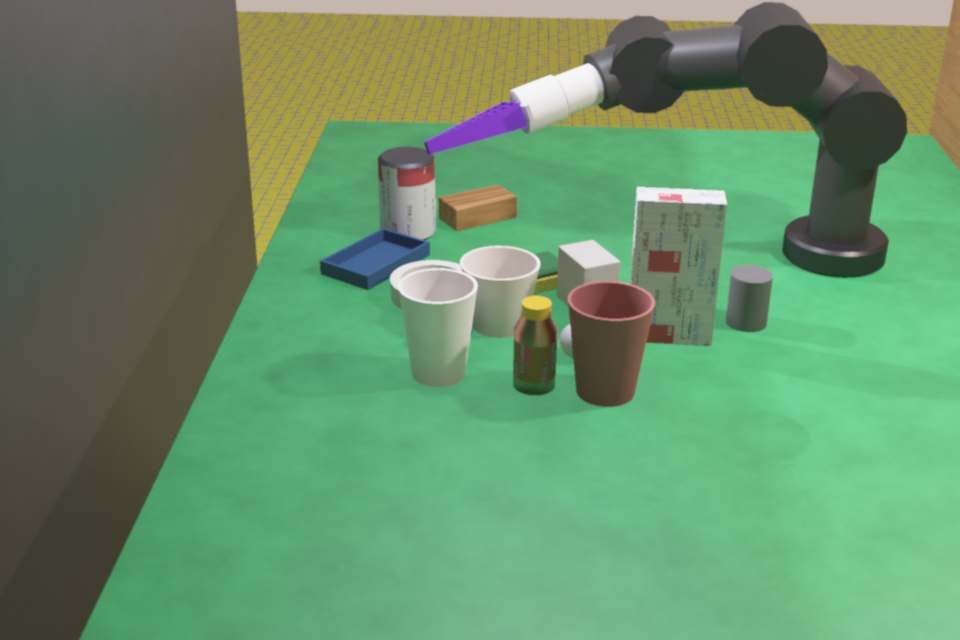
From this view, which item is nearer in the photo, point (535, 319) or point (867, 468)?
point (867, 468)

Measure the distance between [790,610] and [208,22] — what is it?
1.250m

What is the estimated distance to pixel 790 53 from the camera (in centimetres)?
144.8

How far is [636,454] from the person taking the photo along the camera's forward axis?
1.218m

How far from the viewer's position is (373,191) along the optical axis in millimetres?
1811

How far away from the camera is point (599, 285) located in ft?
4.292

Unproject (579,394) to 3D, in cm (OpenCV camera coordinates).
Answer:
(10.3, 7.7, 130.8)

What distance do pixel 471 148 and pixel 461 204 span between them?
0.309 metres

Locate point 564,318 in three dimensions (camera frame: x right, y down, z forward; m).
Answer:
(0.099, -0.002, 1.468)

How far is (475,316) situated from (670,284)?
0.724 ft

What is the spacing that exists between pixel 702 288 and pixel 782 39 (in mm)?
310

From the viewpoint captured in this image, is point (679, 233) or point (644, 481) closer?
point (644, 481)

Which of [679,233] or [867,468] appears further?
[679,233]

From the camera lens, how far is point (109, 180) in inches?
56.71

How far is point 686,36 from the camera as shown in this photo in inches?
60.91

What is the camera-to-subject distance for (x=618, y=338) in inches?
49.04

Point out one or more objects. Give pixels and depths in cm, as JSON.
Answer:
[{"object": "cup", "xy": [500, 293], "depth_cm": 138.7}, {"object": "can", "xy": [407, 191], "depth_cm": 161.3}]

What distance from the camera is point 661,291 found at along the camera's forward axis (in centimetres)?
138.5
